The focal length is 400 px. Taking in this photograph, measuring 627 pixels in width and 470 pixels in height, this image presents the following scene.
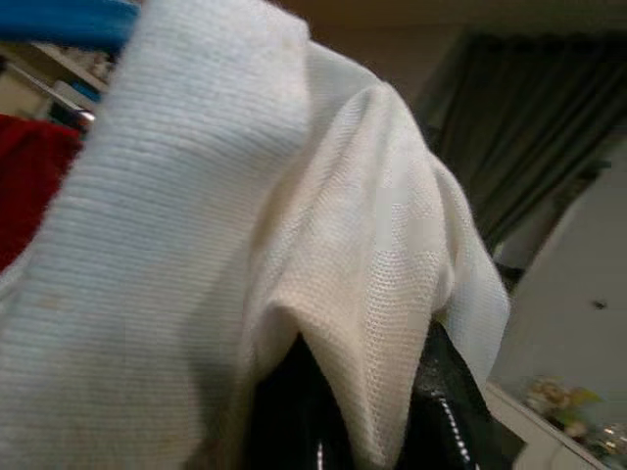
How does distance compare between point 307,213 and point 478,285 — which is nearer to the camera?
point 307,213

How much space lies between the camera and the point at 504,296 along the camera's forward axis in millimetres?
104

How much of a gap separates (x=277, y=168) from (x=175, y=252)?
20 millimetres

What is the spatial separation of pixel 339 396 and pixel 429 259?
0.029m

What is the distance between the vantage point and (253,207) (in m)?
0.062

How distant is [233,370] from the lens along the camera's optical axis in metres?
0.061

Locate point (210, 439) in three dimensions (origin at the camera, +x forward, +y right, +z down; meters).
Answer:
(0.060, -0.016, 0.032)

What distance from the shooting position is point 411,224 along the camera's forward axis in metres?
0.073

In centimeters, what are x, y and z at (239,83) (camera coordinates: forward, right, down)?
(5.6, -1.1, -2.1)

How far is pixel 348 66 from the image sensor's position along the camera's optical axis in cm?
9.4

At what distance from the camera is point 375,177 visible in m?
0.077

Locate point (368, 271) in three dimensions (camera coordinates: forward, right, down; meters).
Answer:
(0.064, 0.009, 0.007)

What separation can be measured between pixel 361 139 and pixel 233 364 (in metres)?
0.048

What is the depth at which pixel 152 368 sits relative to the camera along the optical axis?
0.055 meters

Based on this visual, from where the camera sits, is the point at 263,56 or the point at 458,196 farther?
the point at 458,196

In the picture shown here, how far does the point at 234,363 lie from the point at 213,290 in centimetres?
1.2

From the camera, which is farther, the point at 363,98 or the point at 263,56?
the point at 363,98

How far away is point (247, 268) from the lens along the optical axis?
0.063m

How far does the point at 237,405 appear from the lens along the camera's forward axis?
0.061 m

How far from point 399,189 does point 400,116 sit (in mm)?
22

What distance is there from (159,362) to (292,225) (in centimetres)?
2.8
